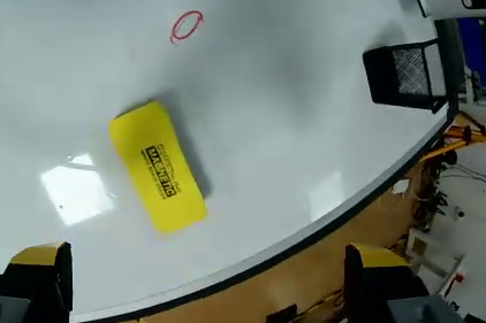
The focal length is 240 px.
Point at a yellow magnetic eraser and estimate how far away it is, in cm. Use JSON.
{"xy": [142, 135], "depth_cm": 18.6}
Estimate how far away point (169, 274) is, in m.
0.240
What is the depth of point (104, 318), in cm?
23.3
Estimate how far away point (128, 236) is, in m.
0.222
